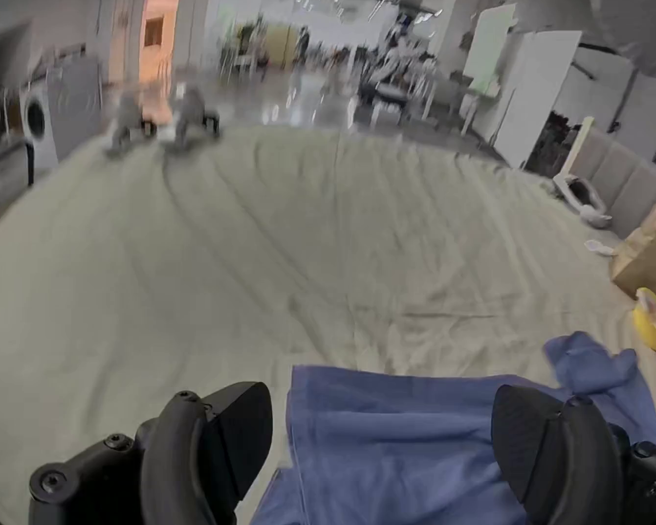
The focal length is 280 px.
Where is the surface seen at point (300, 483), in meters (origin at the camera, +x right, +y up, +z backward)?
(-0.030, -0.171, -0.174)

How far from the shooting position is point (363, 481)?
17.5cm

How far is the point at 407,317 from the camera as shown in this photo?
326 mm

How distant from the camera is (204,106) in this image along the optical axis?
2.298ft

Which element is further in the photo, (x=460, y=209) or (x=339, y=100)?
(x=339, y=100)

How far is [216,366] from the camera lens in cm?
25.1

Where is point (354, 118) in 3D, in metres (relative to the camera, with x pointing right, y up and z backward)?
(0.253, 1.677, -2.952)

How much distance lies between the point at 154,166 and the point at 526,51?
3968 mm

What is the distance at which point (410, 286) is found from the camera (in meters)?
0.367

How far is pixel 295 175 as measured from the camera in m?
0.561

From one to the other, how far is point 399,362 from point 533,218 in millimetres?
634

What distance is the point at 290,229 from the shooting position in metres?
0.424

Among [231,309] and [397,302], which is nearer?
[231,309]

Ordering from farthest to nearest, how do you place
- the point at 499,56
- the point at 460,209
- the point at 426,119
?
the point at 426,119, the point at 499,56, the point at 460,209

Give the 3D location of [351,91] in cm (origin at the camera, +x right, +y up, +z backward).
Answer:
(28.6, 298.1, -426.3)

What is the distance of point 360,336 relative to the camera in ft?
0.980

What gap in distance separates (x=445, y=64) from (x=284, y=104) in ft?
11.359

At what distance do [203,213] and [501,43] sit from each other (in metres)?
4.246

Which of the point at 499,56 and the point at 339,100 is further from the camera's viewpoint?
the point at 339,100

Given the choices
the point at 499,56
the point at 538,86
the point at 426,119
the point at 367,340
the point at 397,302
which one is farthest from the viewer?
the point at 426,119

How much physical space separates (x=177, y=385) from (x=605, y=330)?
681mm

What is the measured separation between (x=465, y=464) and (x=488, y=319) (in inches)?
8.28

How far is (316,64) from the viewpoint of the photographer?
5560 mm
